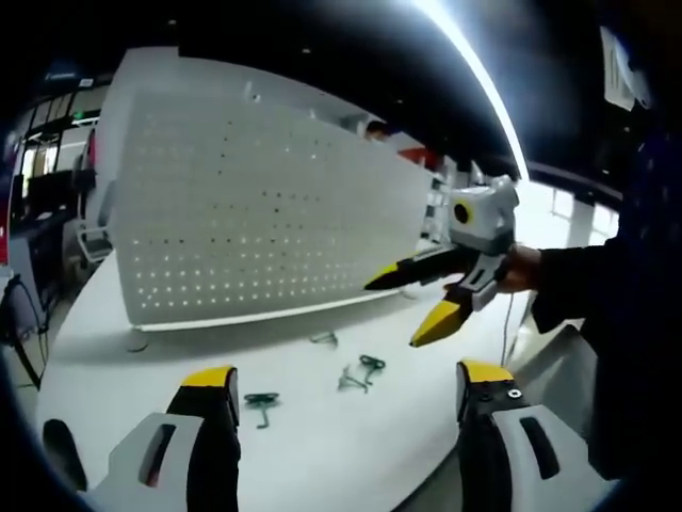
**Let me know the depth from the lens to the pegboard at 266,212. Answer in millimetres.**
348 millimetres.

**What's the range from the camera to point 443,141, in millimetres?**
3763 millimetres.

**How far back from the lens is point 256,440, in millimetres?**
173 millimetres.

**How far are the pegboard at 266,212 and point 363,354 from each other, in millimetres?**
275 millimetres.

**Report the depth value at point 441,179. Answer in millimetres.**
4302 millimetres.

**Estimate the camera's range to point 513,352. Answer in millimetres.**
398 millimetres.

